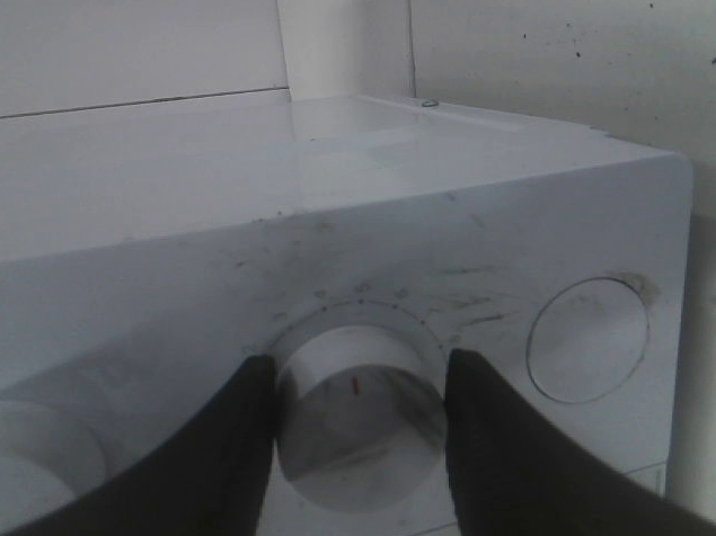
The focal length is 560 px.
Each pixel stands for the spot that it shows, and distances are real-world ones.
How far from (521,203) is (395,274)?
0.111 feet

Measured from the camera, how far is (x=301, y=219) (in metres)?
0.118

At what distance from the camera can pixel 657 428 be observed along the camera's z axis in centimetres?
16.3

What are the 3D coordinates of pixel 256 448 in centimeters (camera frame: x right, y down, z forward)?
(-1.8, 3.2, 10.0)

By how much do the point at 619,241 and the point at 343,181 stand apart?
0.229 ft

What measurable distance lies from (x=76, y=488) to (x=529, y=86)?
21.4 cm

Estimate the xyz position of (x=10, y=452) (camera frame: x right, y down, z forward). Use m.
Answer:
(-0.062, 0.033, 0.102)

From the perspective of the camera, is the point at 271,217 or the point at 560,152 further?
the point at 560,152

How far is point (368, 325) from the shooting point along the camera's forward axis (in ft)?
0.421

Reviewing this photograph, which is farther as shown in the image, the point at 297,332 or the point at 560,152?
the point at 560,152

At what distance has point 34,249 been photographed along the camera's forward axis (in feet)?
0.365

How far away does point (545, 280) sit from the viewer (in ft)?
0.452

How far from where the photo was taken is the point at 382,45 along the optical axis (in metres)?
0.419

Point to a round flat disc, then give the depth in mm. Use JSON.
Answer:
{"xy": [589, 342], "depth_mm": 147}

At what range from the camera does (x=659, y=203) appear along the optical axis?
13.9 cm

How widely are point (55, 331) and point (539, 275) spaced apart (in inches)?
4.21

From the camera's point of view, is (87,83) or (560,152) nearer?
(560,152)

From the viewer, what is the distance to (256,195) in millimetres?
133
